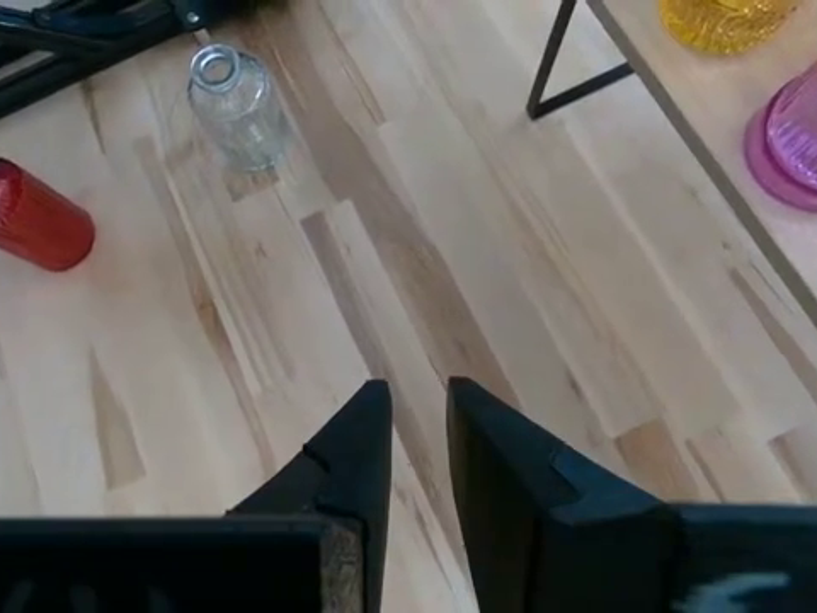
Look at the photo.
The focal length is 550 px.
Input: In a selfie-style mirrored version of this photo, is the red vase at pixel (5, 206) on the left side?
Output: no
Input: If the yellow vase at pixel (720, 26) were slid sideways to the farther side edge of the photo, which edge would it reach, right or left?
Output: left
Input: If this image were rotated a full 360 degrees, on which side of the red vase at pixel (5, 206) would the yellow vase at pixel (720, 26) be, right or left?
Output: right
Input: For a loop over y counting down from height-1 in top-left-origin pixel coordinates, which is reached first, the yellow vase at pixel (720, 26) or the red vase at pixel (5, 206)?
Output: the red vase
